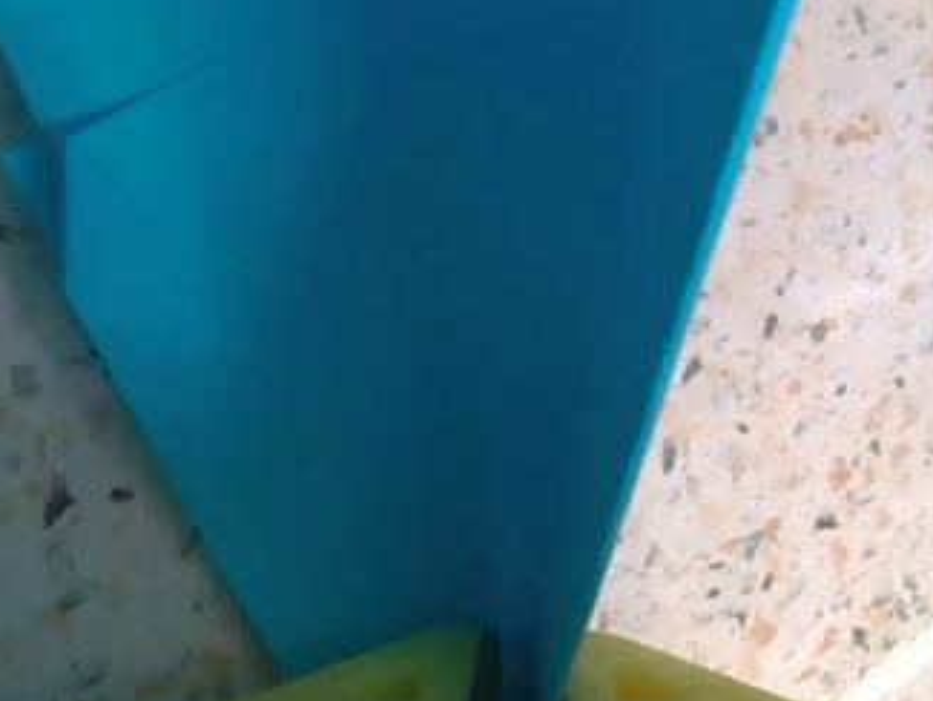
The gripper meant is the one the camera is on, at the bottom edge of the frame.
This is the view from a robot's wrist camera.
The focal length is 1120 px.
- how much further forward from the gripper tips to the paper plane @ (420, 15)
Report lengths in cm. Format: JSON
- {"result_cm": 1.6}
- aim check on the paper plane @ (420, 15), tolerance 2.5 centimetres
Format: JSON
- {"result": false}
